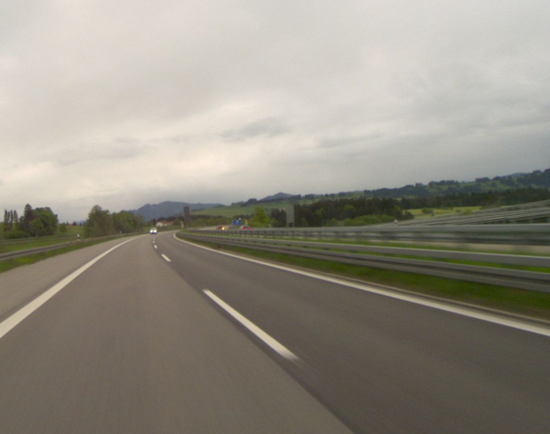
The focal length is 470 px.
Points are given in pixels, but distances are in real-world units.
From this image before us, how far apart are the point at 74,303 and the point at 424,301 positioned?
748 cm

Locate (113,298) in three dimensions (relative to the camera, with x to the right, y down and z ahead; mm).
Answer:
(-3896, 1982, 10795)

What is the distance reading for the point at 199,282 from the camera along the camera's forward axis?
1394 centimetres

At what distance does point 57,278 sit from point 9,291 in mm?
3526

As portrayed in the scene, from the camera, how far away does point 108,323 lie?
7893mm

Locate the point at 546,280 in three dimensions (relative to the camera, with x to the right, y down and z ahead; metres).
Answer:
(4.38, 1.14, 10.02)

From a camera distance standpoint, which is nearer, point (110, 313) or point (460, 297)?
point (110, 313)

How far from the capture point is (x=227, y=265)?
20238 mm

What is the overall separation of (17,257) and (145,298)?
13.0 m

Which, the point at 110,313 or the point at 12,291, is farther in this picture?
the point at 12,291

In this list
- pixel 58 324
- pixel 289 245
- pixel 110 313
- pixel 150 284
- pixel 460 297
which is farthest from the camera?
pixel 289 245

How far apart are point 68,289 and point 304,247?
11.7 metres

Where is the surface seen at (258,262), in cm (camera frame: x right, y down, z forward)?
(-95, 207, 2213)

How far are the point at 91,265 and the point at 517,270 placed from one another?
53.7ft

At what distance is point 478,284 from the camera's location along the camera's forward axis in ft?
33.8

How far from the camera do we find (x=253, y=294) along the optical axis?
39.3 feet

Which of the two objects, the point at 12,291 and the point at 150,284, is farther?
the point at 150,284

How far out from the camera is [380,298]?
11.8m

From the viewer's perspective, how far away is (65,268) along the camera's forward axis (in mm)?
19029

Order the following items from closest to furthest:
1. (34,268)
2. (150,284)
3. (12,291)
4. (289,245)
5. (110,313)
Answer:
(110,313), (12,291), (150,284), (34,268), (289,245)

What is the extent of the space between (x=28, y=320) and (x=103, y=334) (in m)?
2.01

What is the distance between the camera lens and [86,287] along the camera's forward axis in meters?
12.7

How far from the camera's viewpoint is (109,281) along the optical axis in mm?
14558
